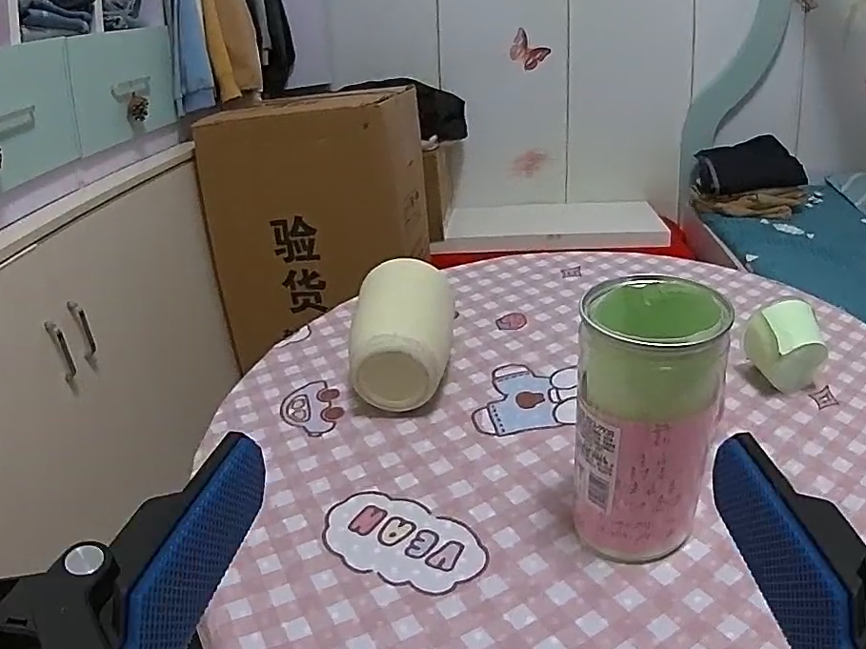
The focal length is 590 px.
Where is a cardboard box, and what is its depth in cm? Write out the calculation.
Position in the image: (442, 158)
Edge pixels: (441, 142), (441, 240)
Size in pixels = 240 − 142 = 98 px
True size ≈ 27.2 cm
Depth = focal length × true size ÷ size in pixels = 590 × 27.2 ÷ 98 = 163.8 cm
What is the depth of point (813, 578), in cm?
6.6
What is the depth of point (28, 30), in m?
0.724
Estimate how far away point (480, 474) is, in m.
0.340
